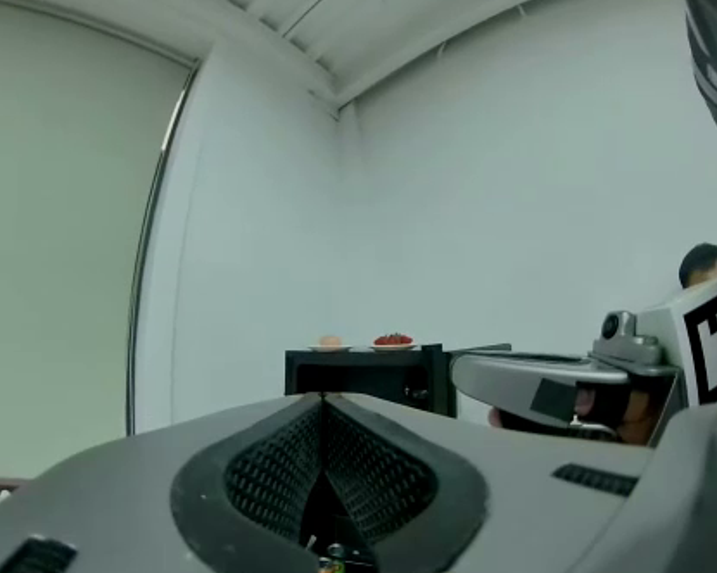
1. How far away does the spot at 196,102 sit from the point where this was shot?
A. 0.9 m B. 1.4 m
A
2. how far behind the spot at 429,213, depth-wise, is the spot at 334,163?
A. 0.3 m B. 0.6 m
A
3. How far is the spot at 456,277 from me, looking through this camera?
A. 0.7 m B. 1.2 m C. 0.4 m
B
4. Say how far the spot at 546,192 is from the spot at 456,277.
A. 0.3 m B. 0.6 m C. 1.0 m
B
